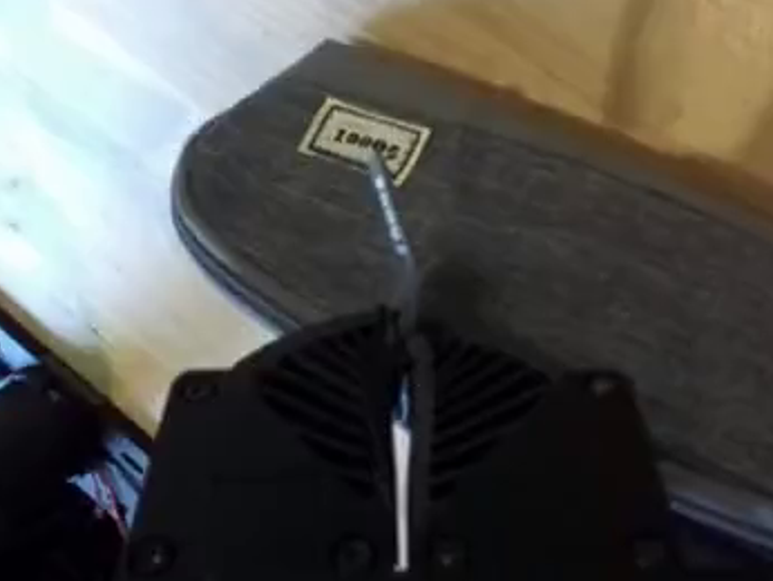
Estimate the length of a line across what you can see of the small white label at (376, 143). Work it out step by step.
Actual size ≈ 3.5 cm
Endpoints: (314, 122), (418, 158)
Size in pixels = √((418 - 314)² + (158 - 122)²) = 110 px
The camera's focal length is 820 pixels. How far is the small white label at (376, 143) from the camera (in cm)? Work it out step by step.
Distance = focal length · actual size / size in pixels = 820 · 3.5 / 110 = 26.1 cm
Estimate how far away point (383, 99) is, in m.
0.259
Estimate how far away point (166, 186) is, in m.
0.359
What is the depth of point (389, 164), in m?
0.241
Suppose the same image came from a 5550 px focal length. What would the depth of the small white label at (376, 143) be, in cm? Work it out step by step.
Distance = focal length · actual size / size in pixels = 5550 · 3.5 / 110 = 176.6 cm
